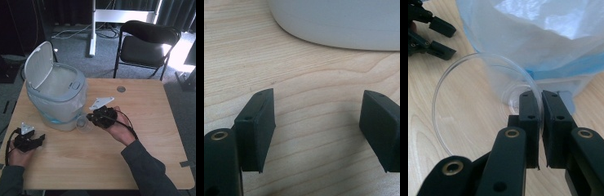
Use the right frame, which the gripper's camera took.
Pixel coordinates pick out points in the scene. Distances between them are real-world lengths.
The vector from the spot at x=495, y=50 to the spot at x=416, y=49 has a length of 0.165m.
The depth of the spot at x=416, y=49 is 0.260m.
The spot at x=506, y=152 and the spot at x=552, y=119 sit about 0.028m from each other.
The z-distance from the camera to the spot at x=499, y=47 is 0.145m.
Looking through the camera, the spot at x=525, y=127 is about 0.080m away.
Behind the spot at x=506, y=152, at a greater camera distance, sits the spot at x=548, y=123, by 0.022m.
